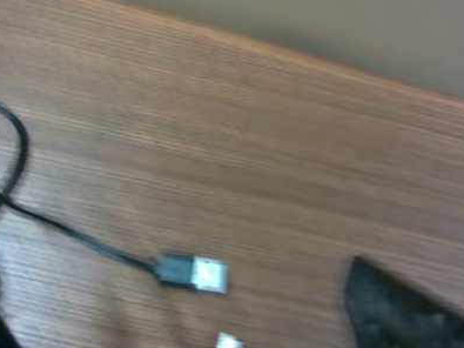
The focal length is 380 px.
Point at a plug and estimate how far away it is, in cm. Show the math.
Position in the image: (193, 272)
Opposite edges: (154, 266), (227, 278)
Size in the image = sqrt((227 - 154)**2 + (278 - 266)**2) = 74 px
Actual size ~ 3.4 cm
Distance from the camera = focal length * actual size / size in the image = 380 * 3.4 / 74 = 17.5 cm
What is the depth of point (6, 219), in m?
0.176
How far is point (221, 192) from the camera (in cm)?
19.5
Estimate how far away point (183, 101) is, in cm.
21.8
